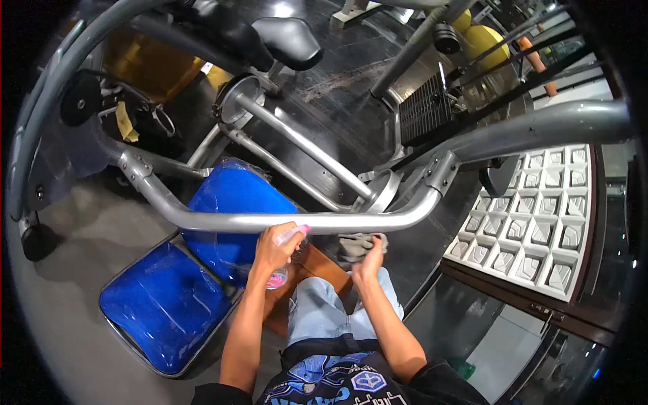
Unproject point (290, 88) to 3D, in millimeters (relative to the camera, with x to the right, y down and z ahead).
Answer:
(-202, -715, 1092)

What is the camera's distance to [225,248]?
2.143ft

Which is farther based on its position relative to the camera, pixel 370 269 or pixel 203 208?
pixel 203 208

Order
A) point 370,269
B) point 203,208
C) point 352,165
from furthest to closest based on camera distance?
1. point 352,165
2. point 203,208
3. point 370,269

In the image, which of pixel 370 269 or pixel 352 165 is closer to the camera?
pixel 370 269

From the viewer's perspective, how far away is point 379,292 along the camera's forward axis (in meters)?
0.399

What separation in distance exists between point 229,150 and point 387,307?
1103mm

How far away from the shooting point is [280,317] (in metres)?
0.832

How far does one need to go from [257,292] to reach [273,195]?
16.26 inches

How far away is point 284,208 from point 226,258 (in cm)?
28.0

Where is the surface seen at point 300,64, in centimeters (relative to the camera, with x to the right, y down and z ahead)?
(-11.1, -69.4, 82.9)

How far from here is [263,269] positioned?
35.8 centimetres

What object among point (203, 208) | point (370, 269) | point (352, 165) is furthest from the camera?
point (352, 165)

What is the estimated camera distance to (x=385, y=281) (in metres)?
0.697

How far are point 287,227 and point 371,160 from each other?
2.984 ft

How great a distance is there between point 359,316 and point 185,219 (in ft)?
1.894

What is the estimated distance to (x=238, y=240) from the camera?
2.080 ft

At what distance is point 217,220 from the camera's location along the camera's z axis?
19.72 inches

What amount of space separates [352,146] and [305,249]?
2.167 feet

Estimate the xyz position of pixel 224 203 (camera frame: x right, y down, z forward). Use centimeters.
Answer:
(-33.7, -1.5, 64.6)

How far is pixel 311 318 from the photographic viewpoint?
550 mm

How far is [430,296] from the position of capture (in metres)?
1.398
